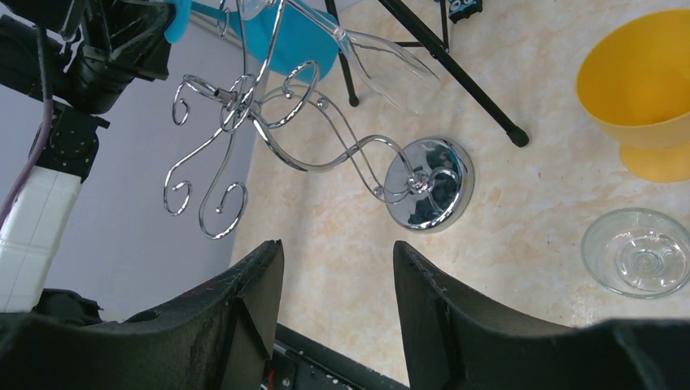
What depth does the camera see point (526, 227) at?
Close to 42.3 cm.

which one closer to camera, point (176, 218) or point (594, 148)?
Should be point (594, 148).

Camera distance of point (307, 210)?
Estimated at 73.4 cm.

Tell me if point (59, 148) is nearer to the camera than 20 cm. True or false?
false

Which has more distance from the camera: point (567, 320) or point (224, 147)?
Point (224, 147) is the more distant one.

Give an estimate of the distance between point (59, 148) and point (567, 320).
Close to 59.5 cm.

